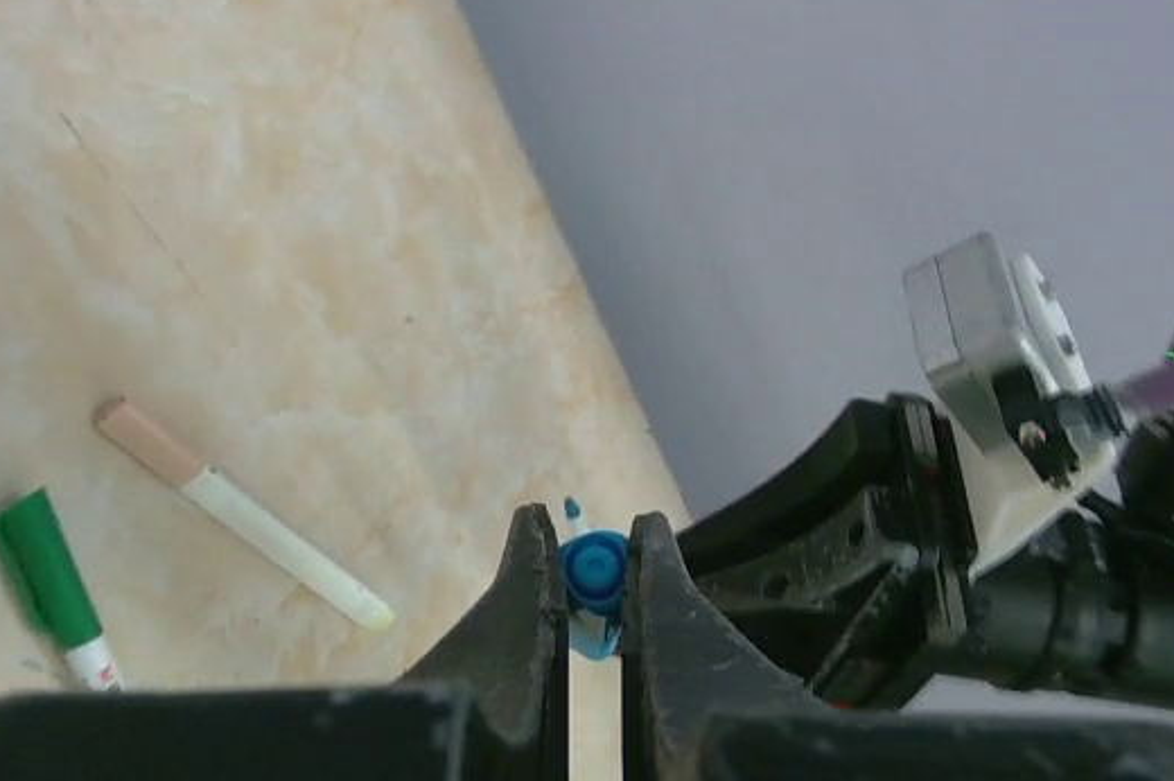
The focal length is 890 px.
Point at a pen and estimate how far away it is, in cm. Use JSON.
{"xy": [28, 538], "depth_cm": 22.2}
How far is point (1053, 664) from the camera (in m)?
0.253
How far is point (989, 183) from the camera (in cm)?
49.2
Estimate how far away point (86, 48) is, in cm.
28.1
